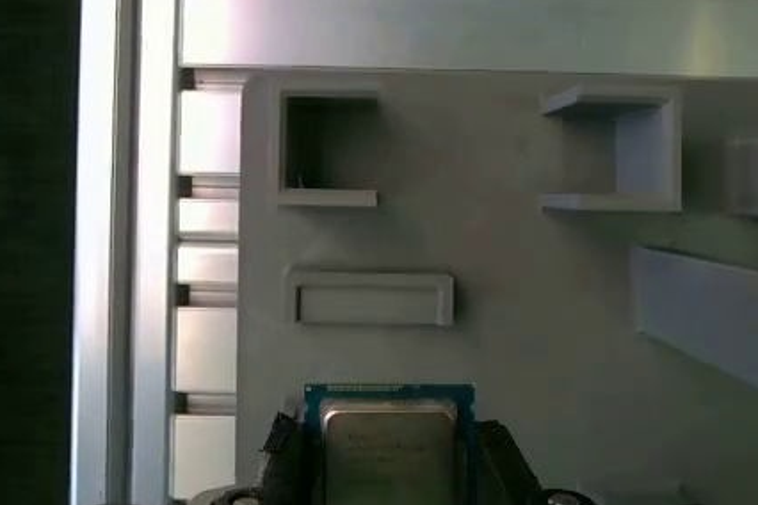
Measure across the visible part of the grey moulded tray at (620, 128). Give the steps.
True size ≈ 3.8 cm
Opposite edges: (610, 86), (610, 210)
Size in pixels = 210 - 86 = 124 px
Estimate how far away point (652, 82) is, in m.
0.256
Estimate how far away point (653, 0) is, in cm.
26.0
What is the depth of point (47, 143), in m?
1.110
